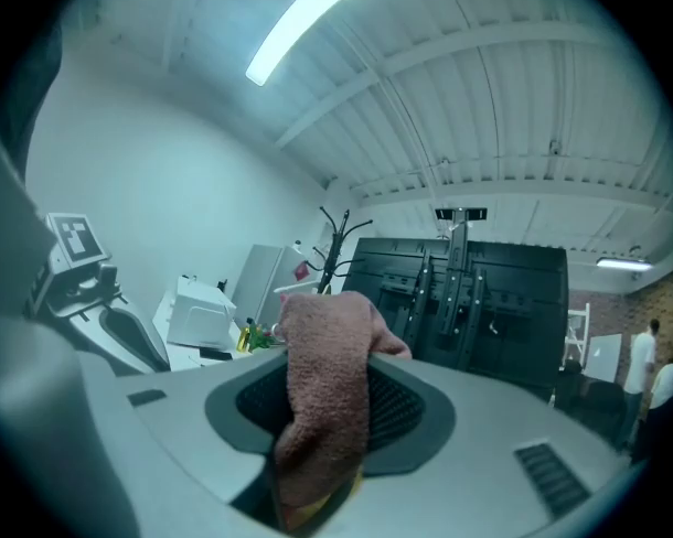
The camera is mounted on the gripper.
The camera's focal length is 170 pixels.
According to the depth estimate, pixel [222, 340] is 734 millimetres from the camera.
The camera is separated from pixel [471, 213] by 658 millimetres.
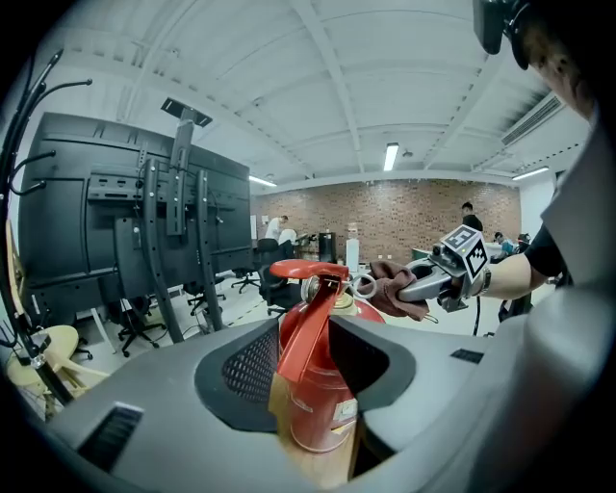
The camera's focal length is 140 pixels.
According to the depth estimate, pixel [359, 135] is 2232 millimetres from the camera.
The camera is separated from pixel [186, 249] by 542 millimetres.
